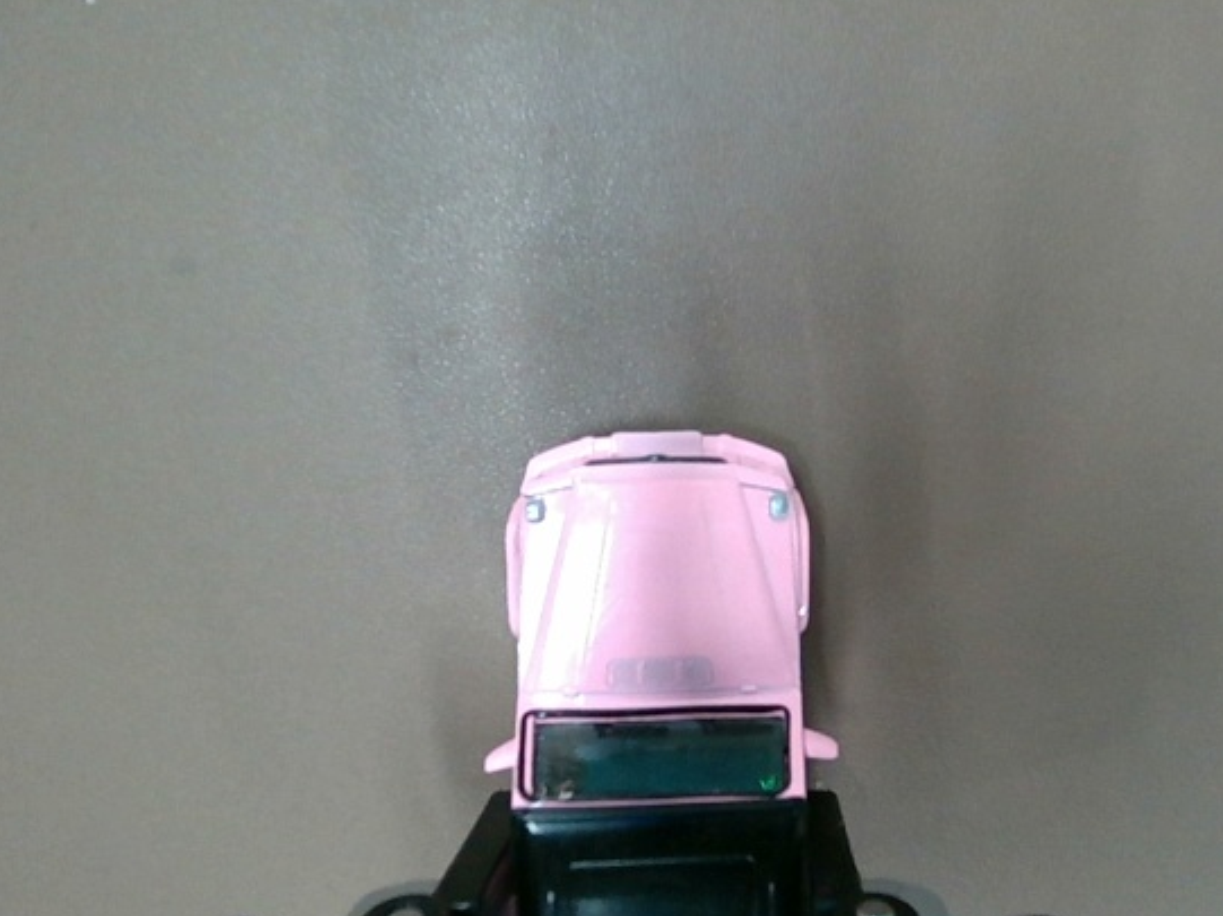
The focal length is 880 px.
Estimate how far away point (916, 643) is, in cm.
16.9
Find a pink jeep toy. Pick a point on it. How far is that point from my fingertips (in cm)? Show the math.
Where the fingertips would meet: pixel (661, 836), depth ≈ 16.4 cm
Pink jeep toy: pixel (656, 546), depth ≈ 13.5 cm
Forward = object depth − fingertip depth = 13.5 − 16.4 = -2.9 cm
Right of the fingertips ≈ 0.1 cm
Down from the fingertips ≈ -5.6 cm
Straight-line distance = √(forward² + right² + down²) = √((-2.9)² + 0.1² + (-5.6)²) = 6.3 cm
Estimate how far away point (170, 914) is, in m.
0.180
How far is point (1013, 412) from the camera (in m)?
0.162
